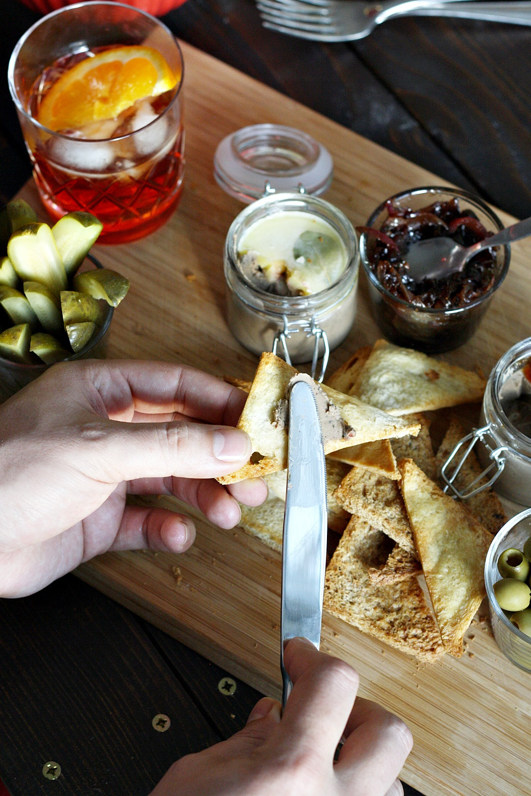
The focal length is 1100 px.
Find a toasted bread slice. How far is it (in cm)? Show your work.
Pixel: (278, 434)
Endpoints: (238, 423), (416, 423)
Apparent span = 416 − 238 = 178 px
Real span ≈ 8.1 cm
Distance = focal length × real span / apparent span = 1100 × 8.1 / 178 = 50.1 cm
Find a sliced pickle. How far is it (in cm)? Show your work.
Pixel: (37, 256)
Endpoints: (18, 229), (59, 291)
Apparent span = √((59 − 18)² + (291 − 229)²) = 74 px
Real span ≈ 3.4 cm
Distance = focal length × real span / apparent span = 1100 × 3.4 / 74 = 50.5 cm
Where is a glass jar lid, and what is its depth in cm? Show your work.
Pixel: (271, 162)
Endpoints: (214, 161), (332, 163)
Apparent span = √((332 − 214)² + (163 − 161)²) = 118 px
Real span ≈ 6.8 cm
Distance = focal length × real span / apparent span = 1100 × 6.8 / 118 = 63.4 cm
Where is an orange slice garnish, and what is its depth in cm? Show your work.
Pixel: (105, 87)
Endpoints: (37, 116), (165, 62)
Apparent span = √((165 − 37)² + (116 − 62)²) = 139 px
Real span ≈ 7.3 cm
Distance = focal length × real span / apparent span = 1100 × 7.3 / 139 = 57.8 cm
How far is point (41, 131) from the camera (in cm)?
56.0
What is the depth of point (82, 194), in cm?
58.8
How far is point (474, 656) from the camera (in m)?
0.517
